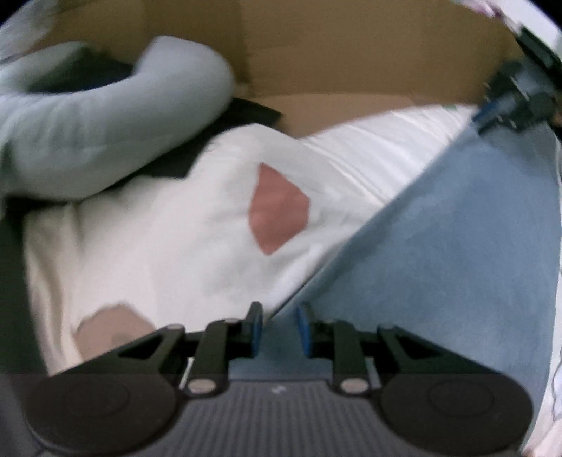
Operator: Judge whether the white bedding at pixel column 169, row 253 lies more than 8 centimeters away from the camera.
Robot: Yes
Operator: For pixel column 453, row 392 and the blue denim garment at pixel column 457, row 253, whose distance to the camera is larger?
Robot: The blue denim garment at pixel column 457, row 253
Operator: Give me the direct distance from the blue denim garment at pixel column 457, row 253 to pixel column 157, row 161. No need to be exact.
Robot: 30 centimeters
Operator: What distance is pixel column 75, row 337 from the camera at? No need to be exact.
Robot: 16 centimeters
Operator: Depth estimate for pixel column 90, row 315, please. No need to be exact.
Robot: 17 centimeters
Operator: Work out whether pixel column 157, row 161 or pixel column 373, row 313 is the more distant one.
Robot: Pixel column 157, row 161
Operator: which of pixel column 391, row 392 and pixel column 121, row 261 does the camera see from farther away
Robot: Pixel column 121, row 261
